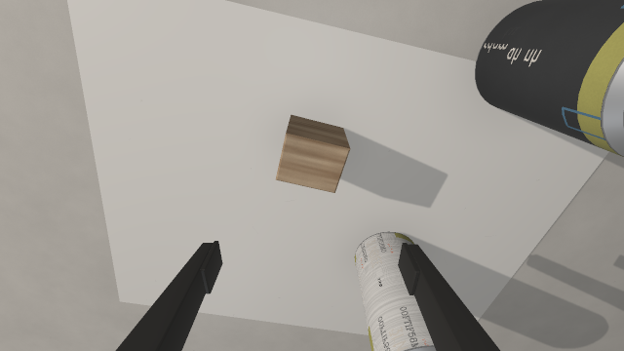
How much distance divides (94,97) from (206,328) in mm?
299

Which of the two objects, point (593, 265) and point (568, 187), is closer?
point (568, 187)

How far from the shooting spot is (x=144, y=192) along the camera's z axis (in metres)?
0.26

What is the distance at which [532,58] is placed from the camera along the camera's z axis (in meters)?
0.15

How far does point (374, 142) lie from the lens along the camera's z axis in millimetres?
233

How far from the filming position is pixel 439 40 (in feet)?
0.65

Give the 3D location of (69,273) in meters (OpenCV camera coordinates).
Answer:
(-0.278, 0.112, 0.309)

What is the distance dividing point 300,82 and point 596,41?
6.41 inches

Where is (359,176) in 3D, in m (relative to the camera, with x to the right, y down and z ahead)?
(0.044, 0.001, 0.249)

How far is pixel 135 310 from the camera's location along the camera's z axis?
338 mm

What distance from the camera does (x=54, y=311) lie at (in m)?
0.34

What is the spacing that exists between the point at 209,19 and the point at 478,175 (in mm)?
259

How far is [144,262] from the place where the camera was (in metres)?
0.30

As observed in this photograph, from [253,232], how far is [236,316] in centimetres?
13.9

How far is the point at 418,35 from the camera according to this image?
19.7 centimetres

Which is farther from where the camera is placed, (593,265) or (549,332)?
(549,332)

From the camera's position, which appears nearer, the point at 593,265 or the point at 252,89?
the point at 252,89
